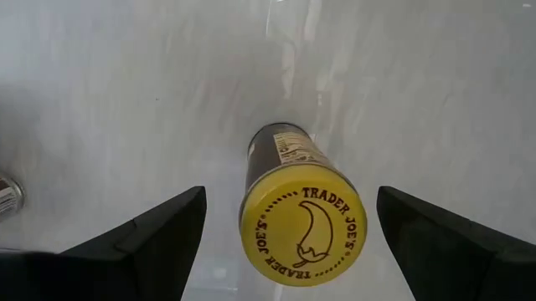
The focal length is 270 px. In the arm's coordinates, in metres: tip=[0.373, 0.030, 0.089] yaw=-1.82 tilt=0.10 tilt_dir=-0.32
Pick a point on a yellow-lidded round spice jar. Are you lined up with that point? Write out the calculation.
Yellow-lidded round spice jar: pixel (302, 225)
Going straight down, the gripper lands at: (294, 200)
Offset right in the image: about 0.002 m
Offset up in the image: about -0.006 m
Image right, in the arm's axes = (cos(yaw), sin(yaw)) = (cos(-1.82), sin(-1.82)) = (-0.247, -0.969)
Image up, in the arm's axes = (-sin(yaw), cos(yaw)) = (0.969, -0.247)
Move = offset right * image right + offset up * image up = 0.002 * (-0.247, -0.969) + (-0.006) * (0.969, -0.247) = (-0.006, 0.000) m
Goal = tip + move = (0.373, 0.030) + (-0.006, 0.000) = (0.367, 0.030) m
Distance to move = sqrt((-0.006)^2 + 0.000^2) = 0.006 m
Lined up (within 0.02 m)? 0.006 < 0.02, so yes
